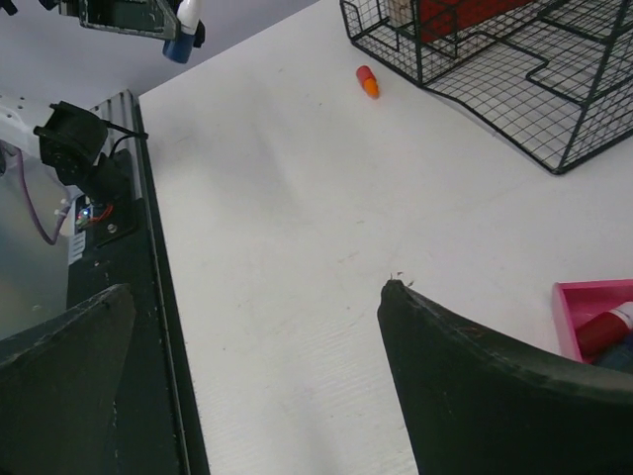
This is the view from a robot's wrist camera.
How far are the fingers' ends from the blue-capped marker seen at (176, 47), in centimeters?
24.4 centimeters
